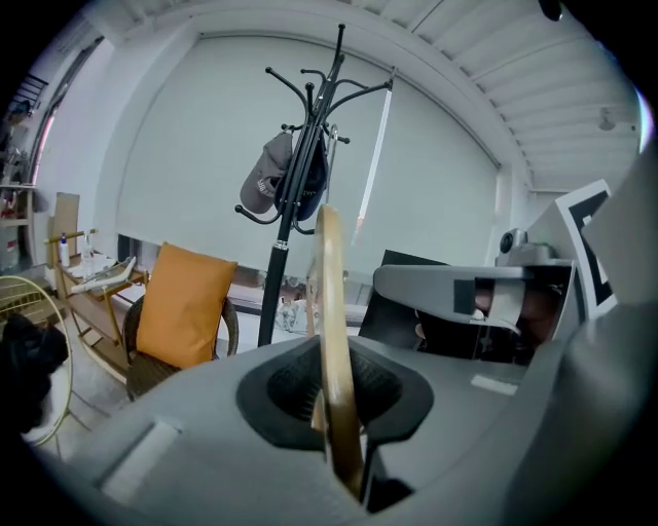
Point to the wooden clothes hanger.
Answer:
(331,298)

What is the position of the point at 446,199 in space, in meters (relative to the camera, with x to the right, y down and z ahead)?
(0.973, -0.513, 1.059)

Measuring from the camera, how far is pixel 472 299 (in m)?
0.064

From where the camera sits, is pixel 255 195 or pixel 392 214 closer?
pixel 255 195

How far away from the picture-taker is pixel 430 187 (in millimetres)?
1000

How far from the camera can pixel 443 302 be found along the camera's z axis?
0.078m

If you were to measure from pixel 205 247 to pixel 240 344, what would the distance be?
58.1 cm

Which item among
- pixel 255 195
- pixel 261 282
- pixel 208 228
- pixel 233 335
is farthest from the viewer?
pixel 261 282

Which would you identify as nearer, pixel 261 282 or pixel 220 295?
pixel 220 295

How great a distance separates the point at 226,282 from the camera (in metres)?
0.619

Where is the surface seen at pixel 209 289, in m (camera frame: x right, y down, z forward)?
(-0.504, 0.117, 0.554)

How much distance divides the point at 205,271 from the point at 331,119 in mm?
1087

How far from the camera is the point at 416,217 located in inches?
40.05

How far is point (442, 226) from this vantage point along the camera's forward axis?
109.5cm

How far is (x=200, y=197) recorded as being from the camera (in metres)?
0.691

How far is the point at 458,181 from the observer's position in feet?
3.479

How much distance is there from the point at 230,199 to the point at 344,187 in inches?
25.71

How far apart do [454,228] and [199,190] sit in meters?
1.892
